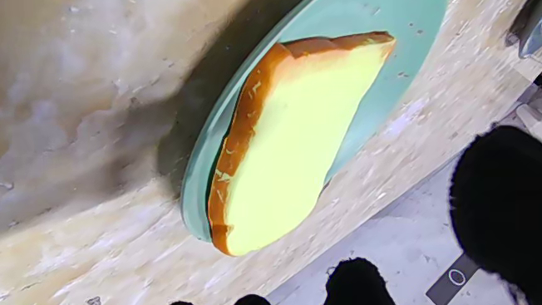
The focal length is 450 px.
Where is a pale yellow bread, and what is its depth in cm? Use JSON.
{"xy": [312, 78], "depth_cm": 20.6}
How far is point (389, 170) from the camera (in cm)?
55.5
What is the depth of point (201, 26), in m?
0.158
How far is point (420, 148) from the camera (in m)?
0.590
